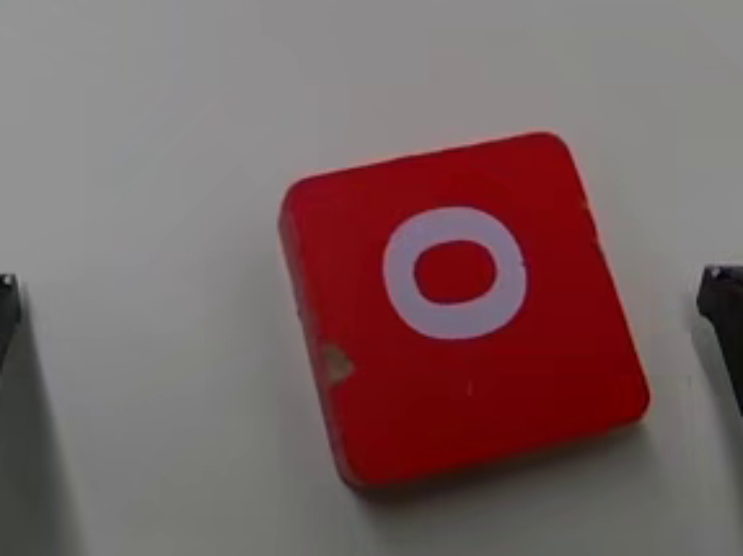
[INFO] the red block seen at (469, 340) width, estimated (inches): 1.2
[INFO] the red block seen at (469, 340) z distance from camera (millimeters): 95
